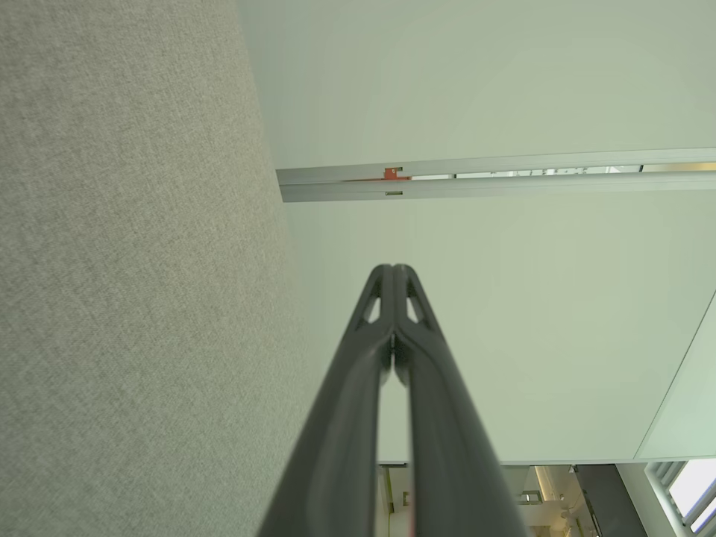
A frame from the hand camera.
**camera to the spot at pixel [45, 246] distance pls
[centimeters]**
Its depth is about 15.0 centimeters.

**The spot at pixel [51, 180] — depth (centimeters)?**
About 15.2 centimeters.

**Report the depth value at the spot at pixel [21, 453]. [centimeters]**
14.2 centimeters.

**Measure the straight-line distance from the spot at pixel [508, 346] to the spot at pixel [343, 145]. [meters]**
It comes to 0.633 meters.

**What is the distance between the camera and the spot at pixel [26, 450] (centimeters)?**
About 14.4 centimeters.

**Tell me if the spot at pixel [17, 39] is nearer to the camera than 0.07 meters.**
Nope

